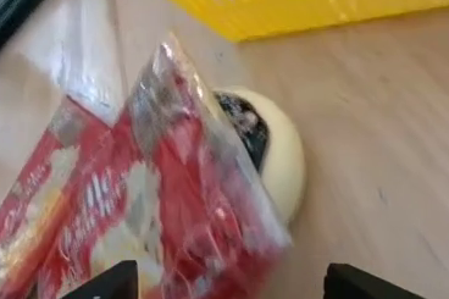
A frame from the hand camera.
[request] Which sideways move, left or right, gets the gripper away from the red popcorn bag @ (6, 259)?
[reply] Right.
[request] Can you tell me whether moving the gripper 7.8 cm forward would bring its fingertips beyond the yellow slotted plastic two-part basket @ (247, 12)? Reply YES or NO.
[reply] NO.
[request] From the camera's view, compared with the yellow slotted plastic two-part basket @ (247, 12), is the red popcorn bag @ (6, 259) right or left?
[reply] Left.
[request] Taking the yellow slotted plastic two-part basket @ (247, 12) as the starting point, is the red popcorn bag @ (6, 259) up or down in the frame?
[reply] Down.
